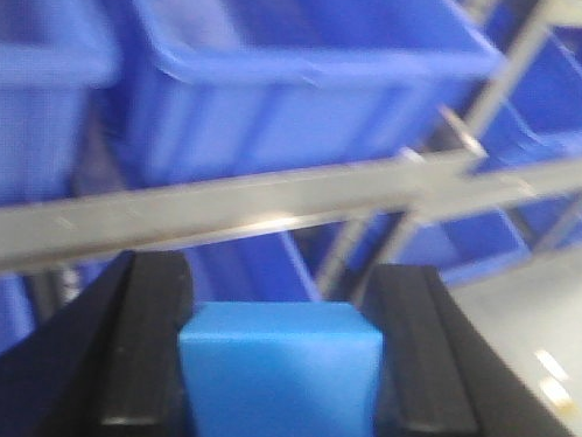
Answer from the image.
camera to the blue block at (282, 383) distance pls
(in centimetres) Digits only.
10.2

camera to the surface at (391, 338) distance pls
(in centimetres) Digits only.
10.1

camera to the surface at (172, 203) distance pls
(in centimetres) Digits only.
55.4

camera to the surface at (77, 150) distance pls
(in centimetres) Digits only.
53.7

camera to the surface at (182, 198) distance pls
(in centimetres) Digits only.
55.5

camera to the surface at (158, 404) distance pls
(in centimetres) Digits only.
8.5

